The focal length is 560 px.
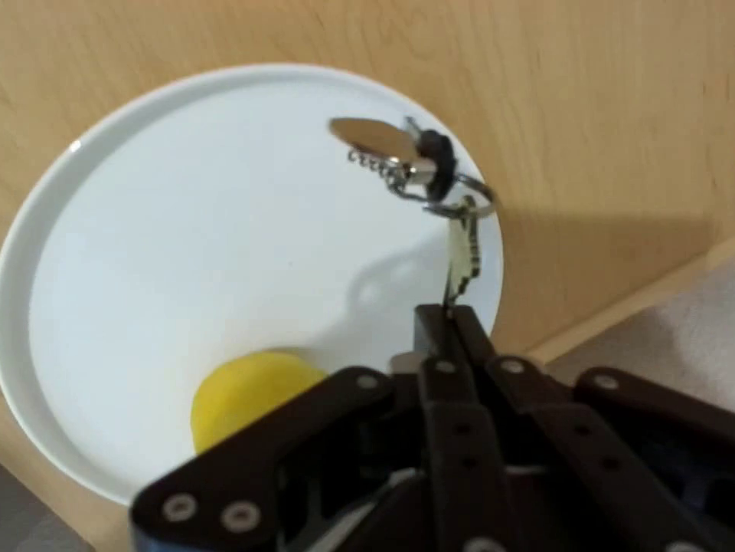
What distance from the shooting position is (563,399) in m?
0.115

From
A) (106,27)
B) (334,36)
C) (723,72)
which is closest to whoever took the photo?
(106,27)

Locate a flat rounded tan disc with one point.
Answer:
[374, 137]

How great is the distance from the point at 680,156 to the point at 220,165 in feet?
0.972

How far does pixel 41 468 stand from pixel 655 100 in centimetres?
40.7

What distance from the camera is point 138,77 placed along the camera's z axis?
0.230 meters

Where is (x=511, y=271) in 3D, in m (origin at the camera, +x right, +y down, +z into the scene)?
(0.091, -0.003, 0.360)

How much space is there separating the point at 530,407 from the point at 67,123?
21.4cm

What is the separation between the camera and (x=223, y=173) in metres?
0.258

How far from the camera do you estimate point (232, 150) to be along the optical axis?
0.836 feet

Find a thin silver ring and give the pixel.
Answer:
(490, 199)

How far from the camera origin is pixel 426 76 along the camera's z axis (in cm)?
27.8

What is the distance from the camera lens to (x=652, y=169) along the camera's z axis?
36.9 cm

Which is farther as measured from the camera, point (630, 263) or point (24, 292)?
point (630, 263)

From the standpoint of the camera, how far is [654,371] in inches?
18.61

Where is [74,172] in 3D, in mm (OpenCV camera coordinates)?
(-122, -43, 230)

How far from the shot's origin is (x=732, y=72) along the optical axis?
356mm

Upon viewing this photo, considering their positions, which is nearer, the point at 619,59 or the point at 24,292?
the point at 24,292

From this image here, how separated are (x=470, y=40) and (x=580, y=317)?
21.8cm
